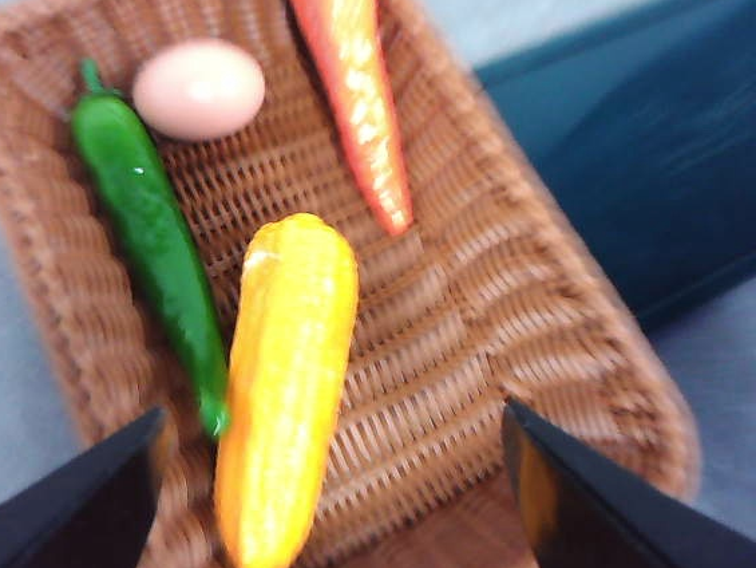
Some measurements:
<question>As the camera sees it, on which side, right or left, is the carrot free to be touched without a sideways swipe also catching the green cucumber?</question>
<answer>right</answer>
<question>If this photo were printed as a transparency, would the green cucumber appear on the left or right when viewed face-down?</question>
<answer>right</answer>
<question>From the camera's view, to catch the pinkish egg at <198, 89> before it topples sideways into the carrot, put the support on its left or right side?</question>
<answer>right</answer>
